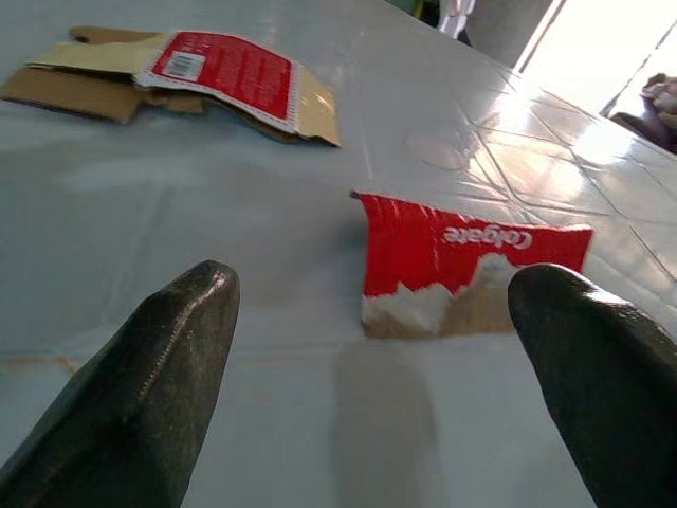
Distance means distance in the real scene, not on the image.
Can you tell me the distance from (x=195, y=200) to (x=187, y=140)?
0.156ft

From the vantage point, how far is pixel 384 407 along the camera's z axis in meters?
0.139

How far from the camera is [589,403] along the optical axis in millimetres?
73

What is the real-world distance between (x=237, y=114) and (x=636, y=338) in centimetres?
22.9

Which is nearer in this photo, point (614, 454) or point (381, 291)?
point (614, 454)

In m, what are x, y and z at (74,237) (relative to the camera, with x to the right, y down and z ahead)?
(-0.093, -0.004, 0.150)

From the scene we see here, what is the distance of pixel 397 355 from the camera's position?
157mm

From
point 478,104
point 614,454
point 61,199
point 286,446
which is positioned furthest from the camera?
point 478,104

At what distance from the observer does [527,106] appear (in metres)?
0.473

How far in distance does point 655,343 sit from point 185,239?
0.486 feet

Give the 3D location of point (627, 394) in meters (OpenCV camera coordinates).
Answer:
(0.045, 0.022, 0.066)

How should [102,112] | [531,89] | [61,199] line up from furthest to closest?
[531,89], [102,112], [61,199]

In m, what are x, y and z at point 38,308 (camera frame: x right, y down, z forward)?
(-0.089, 0.018, 0.127)

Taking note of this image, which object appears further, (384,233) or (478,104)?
(478,104)

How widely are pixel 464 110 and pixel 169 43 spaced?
0.255m

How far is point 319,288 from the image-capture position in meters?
0.169

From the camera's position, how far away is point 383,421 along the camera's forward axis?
0.136 meters

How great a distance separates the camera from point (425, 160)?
28.9 cm

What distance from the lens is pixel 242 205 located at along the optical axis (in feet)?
0.628

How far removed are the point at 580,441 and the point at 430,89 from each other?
1.239 feet

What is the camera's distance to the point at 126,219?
164 mm

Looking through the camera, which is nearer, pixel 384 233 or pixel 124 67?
pixel 384 233

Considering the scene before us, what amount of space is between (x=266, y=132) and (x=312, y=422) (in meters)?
0.166
